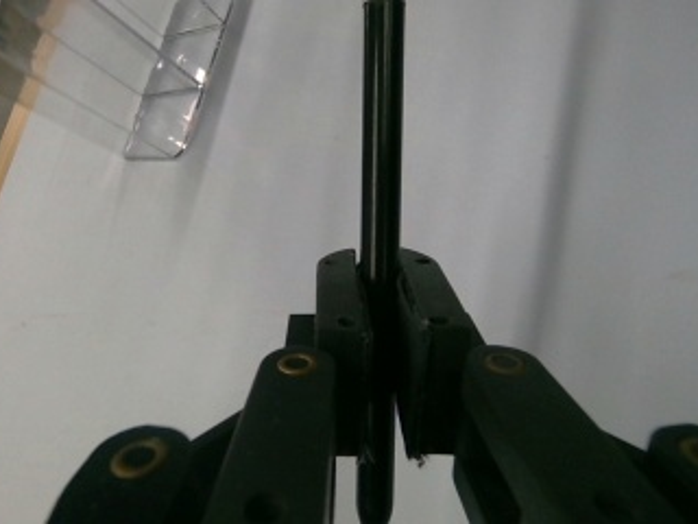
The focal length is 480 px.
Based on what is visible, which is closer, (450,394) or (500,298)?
(450,394)

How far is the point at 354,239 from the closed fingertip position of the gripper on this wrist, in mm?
78

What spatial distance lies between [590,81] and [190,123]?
0.194 m

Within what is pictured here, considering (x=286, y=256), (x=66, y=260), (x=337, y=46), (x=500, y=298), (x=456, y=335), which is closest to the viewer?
(x=456, y=335)

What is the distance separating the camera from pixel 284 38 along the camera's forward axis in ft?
0.798

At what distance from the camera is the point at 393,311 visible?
0.292 ft

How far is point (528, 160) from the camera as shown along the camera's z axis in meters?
0.165

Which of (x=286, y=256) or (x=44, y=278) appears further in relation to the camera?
(x=44, y=278)

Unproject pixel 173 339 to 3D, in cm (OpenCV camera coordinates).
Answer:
(-8.4, 3.7, 22.2)

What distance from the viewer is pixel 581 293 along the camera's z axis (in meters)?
0.145

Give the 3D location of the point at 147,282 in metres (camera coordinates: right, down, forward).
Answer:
(-0.106, 0.011, 0.243)

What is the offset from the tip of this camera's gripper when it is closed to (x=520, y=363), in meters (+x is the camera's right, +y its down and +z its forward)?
(0.021, 0.007, -0.044)

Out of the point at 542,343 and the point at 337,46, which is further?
the point at 337,46

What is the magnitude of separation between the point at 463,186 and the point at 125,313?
183 mm

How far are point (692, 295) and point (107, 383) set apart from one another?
24.6 centimetres

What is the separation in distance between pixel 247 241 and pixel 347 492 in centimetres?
11.4

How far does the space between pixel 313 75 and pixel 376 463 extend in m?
0.188

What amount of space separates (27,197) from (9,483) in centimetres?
19.3

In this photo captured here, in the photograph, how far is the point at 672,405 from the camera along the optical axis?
128mm

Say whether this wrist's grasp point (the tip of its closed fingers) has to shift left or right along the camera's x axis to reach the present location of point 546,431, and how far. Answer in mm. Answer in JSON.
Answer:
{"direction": "right", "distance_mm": 19}

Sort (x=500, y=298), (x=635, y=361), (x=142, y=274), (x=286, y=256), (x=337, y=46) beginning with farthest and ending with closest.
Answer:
(x=142, y=274)
(x=337, y=46)
(x=286, y=256)
(x=500, y=298)
(x=635, y=361)

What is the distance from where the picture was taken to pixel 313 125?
21.7 centimetres

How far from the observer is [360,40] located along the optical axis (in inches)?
8.52

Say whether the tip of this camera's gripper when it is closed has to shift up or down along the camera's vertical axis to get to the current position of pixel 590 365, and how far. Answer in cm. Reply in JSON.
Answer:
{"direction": "down", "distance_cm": 2.2}

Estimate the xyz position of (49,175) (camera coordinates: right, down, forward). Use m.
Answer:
(-0.213, -0.061, 0.324)

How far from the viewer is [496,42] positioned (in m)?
0.183

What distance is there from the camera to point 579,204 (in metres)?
0.153
